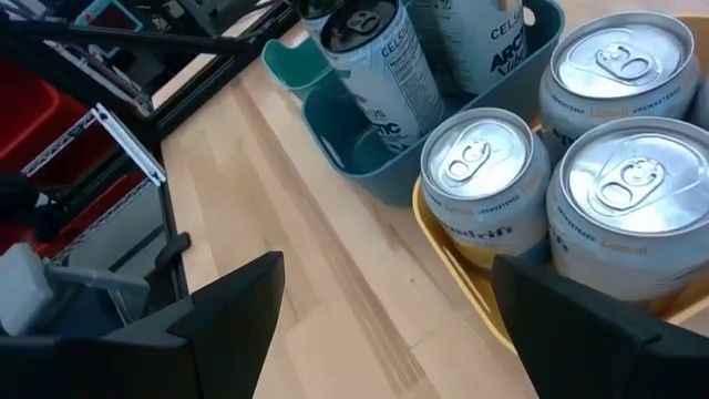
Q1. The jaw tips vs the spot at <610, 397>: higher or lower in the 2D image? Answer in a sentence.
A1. The jaw tips are higher in the 2D image.

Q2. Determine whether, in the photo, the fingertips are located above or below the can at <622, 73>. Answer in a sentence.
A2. In the photo, the fingertips are below the can at <622, 73>.

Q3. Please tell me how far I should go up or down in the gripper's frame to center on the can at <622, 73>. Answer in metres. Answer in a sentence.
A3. For the arm to point straight at the can at <622, 73>, its up/down shift in the gripper's frame is 0.053 metres up.

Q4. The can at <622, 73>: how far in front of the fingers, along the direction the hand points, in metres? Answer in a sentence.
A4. The axial distance from the jaws to the can at <622, 73> is 0.078 metres.

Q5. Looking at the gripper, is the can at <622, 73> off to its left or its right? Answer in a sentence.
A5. The can at <622, 73> is positioned to the gripper's right.

